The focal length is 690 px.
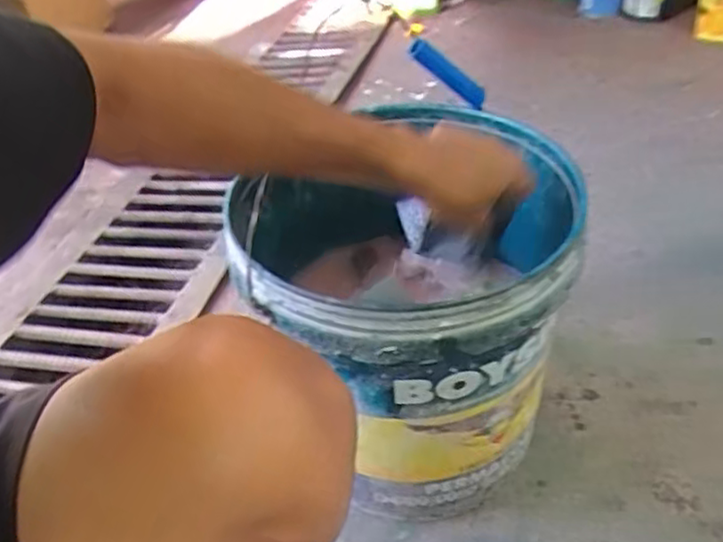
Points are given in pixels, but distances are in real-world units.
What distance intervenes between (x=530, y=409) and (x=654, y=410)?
0.725 feet

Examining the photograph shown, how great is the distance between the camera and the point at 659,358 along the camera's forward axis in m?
0.842

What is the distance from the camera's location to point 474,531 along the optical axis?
0.694 meters

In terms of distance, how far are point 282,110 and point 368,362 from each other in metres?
0.197

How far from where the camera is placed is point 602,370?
830 mm

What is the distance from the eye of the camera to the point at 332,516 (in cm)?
33.0

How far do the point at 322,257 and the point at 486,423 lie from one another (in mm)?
284

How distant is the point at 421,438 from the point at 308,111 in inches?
11.80

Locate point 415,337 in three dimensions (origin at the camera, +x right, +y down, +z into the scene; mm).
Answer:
(39, 48, 498)

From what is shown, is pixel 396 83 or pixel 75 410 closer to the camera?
pixel 75 410

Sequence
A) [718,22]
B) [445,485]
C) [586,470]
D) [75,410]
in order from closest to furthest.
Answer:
[75,410] < [445,485] < [586,470] < [718,22]

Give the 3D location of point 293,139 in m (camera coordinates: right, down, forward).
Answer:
(-0.046, -0.090, 0.469)

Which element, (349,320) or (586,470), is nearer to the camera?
(349,320)

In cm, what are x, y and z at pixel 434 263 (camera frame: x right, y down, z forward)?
(7.4, -0.8, 69.4)

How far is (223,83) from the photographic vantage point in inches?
17.25

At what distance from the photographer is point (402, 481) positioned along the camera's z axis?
0.645 m

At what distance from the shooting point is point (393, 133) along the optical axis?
0.523 meters

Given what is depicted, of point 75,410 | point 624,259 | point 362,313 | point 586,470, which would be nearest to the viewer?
point 75,410

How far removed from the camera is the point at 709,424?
0.762 meters

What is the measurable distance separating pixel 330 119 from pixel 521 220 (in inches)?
11.17

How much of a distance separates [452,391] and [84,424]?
1.008 ft

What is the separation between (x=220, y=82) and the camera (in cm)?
43.8
